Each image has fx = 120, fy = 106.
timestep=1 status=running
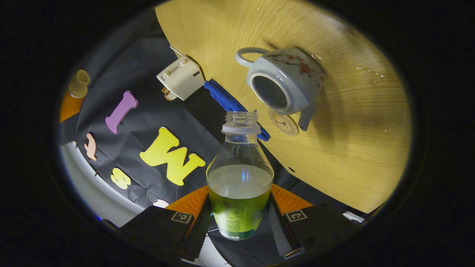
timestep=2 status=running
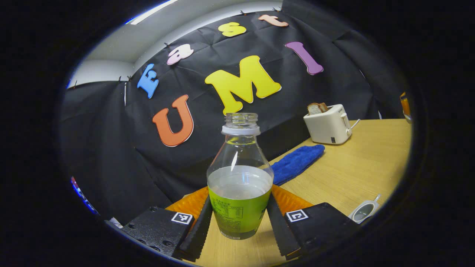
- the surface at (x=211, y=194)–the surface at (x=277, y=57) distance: 74.4 centimeters
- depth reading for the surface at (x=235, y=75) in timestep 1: 28.5 centimeters
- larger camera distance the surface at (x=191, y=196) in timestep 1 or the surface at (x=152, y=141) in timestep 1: the surface at (x=152, y=141) in timestep 1
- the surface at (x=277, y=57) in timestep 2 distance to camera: 50.4 centimeters
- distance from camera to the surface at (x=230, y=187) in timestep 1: 8.5 centimeters
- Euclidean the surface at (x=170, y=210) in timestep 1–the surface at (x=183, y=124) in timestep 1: 55.9 centimeters
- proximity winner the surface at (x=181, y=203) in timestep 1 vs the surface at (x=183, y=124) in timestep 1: the surface at (x=181, y=203) in timestep 1
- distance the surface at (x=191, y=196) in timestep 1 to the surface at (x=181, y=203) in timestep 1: 1.7 centimeters
